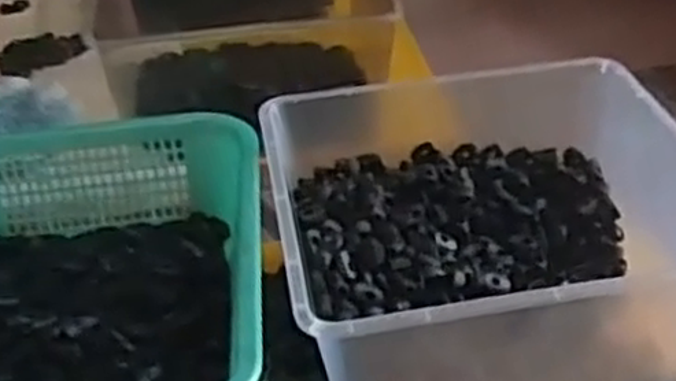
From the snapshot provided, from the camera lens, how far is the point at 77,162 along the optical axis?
0.887m

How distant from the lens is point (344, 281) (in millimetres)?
681

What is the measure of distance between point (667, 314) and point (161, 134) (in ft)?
1.485

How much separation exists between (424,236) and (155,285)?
0.216 m

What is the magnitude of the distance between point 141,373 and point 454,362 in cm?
22.3

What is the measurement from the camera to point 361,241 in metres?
0.711

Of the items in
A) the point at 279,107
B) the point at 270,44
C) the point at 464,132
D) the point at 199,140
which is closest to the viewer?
the point at 279,107

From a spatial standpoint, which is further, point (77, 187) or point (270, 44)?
point (270, 44)

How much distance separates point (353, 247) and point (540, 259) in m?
0.160

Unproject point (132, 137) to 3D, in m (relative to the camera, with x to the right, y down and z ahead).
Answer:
(-0.183, -0.047, 0.878)

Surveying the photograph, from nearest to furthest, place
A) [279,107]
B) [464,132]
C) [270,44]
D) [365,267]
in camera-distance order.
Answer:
[365,267]
[279,107]
[464,132]
[270,44]

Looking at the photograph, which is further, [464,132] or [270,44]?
[270,44]

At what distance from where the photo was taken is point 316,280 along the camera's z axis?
676 mm

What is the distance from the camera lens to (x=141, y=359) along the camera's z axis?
2.316ft

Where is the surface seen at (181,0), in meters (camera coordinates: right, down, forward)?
(-0.246, -0.299, 1.562)

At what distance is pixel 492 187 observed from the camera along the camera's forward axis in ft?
2.608

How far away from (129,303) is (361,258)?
0.619ft

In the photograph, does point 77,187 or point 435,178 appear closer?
point 435,178

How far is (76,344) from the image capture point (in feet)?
2.362

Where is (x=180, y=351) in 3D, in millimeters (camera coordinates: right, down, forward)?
(-116, 118, 716)

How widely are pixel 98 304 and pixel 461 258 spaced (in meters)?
0.281

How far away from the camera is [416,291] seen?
69.9 centimetres

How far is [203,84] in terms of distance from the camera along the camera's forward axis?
1.058 metres
